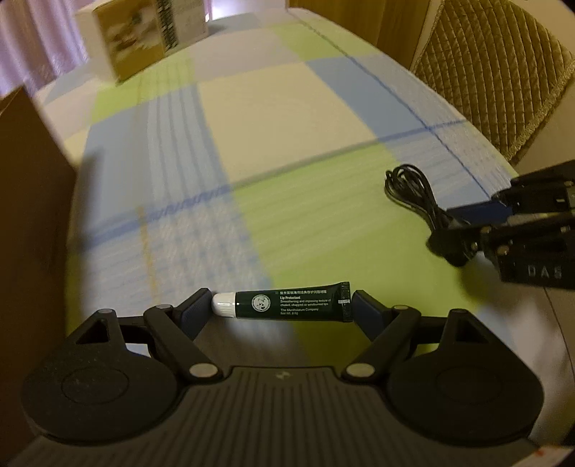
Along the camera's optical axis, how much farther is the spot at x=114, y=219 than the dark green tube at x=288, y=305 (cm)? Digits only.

6

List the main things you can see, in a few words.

Gripper fingers, lip balm tube, black coiled item, second gripper, checked tablecloth, box, woven chair

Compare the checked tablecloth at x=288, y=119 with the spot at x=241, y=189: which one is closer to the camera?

spot at x=241, y=189

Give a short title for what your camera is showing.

Two grippers above a checked tablecloth

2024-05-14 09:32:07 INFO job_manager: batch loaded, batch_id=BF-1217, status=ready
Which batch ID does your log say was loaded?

The log says batch BF-1217 was loaded.

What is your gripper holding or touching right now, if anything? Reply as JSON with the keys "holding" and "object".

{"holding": true, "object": "small dark tube with white printing"}

